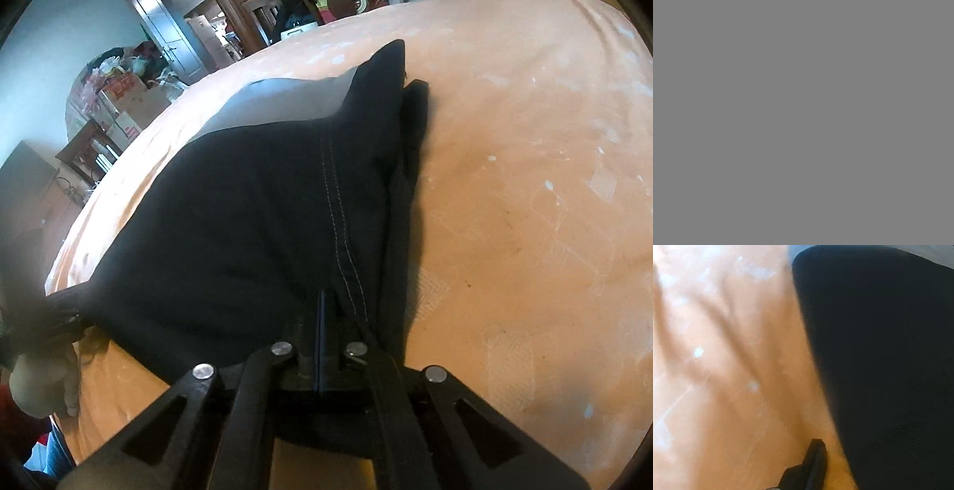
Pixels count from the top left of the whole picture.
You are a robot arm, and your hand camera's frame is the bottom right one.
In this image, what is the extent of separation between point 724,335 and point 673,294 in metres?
0.085

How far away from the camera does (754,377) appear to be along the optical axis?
14.2cm

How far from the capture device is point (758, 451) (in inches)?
4.46

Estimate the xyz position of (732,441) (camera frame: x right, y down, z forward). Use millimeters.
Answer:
(-36, 35, 115)

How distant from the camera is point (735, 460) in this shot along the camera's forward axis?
0.109 metres

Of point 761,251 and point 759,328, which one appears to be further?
point 761,251

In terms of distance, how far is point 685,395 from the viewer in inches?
5.00

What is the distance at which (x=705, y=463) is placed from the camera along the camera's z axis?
0.106m

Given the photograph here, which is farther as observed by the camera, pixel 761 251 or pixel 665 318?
pixel 761 251

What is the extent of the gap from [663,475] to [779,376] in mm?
85

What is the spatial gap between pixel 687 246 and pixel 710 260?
7.3 cm

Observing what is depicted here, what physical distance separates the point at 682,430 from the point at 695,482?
0.091 ft

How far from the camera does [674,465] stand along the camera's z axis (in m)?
0.102

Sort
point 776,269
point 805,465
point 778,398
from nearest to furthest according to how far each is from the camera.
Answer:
point 805,465 → point 778,398 → point 776,269

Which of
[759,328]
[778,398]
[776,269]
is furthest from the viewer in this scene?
[776,269]

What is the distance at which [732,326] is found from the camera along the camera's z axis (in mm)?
170

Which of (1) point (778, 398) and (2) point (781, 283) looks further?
(2) point (781, 283)

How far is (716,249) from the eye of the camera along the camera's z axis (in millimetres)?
266

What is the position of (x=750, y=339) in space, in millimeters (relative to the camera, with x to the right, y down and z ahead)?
(-36, -19, 162)

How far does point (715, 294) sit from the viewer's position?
198 millimetres

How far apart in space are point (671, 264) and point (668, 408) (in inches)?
7.94

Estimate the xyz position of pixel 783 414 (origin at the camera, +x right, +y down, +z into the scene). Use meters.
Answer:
(-0.011, 0.025, 0.129)

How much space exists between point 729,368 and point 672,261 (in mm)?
203
